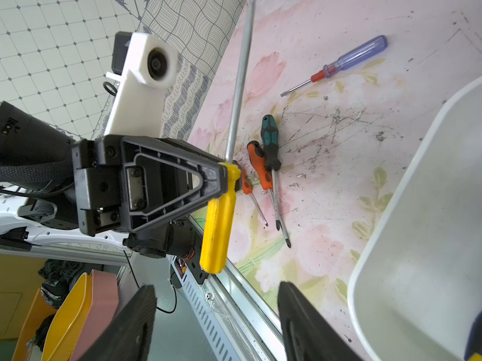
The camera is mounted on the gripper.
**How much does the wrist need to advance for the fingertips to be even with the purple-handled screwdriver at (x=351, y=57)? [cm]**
29.6

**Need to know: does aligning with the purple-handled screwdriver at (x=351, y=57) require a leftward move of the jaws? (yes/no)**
No

